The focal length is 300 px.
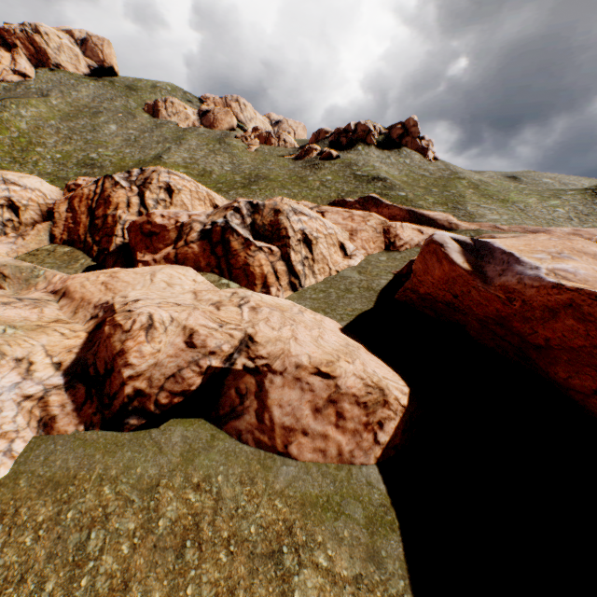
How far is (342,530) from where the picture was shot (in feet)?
31.5

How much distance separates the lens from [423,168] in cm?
5988

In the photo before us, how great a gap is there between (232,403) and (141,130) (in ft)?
262

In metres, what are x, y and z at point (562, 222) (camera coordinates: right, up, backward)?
(32.50, 9.34, -36.69)

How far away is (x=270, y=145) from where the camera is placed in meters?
77.1

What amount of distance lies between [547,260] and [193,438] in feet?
56.1

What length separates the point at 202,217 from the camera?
24594 mm

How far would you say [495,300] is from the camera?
14070mm

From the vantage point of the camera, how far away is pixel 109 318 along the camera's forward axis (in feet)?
46.4

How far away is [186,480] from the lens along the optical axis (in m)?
10.8

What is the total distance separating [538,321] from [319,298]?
516 inches

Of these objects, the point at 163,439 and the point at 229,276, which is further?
the point at 229,276

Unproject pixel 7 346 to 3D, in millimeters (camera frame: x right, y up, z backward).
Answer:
(-12487, -2065, -12828)

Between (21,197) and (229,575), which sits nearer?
(229,575)

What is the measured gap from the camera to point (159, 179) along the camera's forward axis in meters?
31.2

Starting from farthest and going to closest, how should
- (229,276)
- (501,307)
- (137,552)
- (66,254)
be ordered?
(66,254)
(229,276)
(501,307)
(137,552)

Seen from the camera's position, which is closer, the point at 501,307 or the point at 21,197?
the point at 501,307

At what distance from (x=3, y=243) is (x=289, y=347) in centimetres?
3014

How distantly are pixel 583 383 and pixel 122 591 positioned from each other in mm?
17661

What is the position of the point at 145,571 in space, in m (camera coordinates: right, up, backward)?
(-4.46, -7.93, -8.67)

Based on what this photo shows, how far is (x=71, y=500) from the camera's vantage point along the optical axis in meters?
10.1

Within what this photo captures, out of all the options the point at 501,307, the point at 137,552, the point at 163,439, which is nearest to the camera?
the point at 137,552

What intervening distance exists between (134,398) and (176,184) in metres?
26.0
